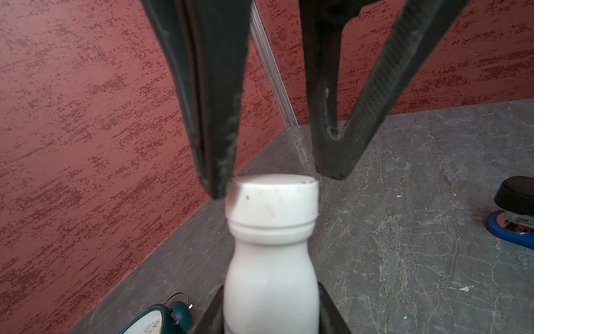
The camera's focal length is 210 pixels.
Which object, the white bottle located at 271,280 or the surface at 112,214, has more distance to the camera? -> the surface at 112,214
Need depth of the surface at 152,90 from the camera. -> 19.8 inches
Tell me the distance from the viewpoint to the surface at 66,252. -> 16.2 inches
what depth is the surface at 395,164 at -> 15.1 inches
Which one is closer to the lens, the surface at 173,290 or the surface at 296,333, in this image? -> the surface at 296,333
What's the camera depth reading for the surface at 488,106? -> 15.6 inches
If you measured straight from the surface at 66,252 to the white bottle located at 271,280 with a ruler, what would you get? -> 21.1 inches
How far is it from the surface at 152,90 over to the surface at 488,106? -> 27.1 inches
